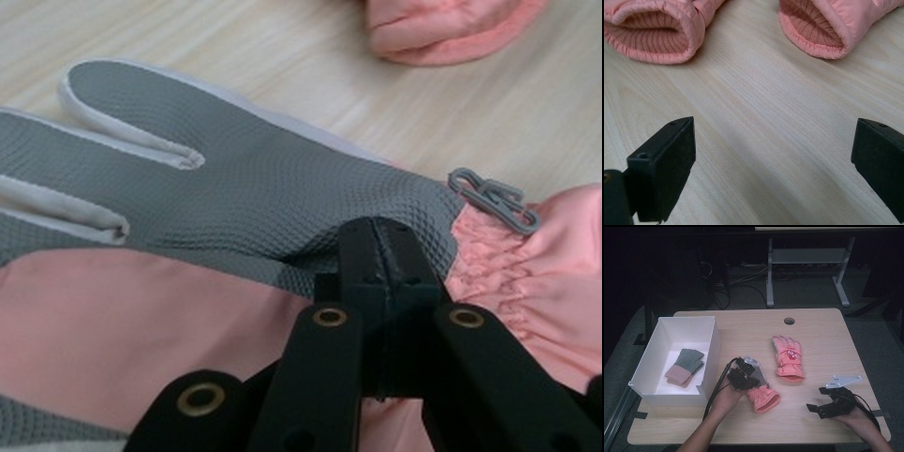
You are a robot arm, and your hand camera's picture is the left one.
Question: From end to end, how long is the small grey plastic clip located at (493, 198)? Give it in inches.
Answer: approx. 1.3 inches

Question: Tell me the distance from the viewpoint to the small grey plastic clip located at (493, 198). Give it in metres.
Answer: approx. 0.131 metres

